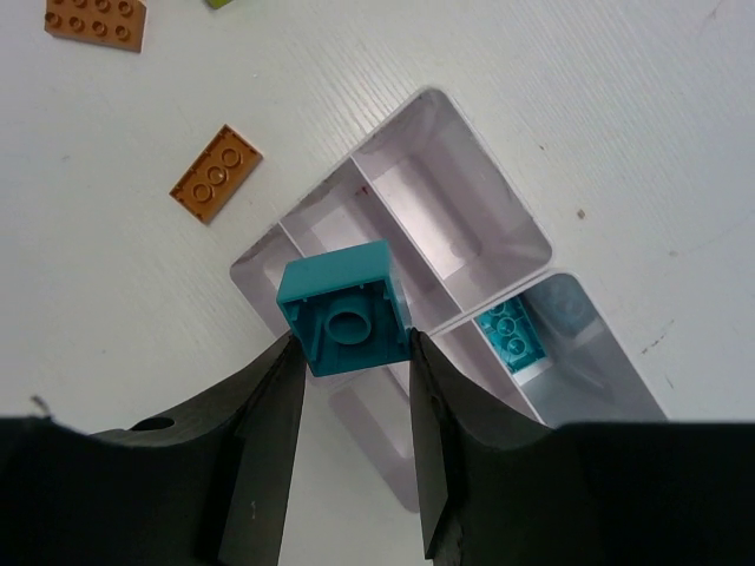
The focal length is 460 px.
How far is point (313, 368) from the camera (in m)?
0.133
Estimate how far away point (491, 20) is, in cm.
31.8
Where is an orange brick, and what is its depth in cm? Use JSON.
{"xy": [218, 171], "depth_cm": 32.5}
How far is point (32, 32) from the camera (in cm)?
32.6
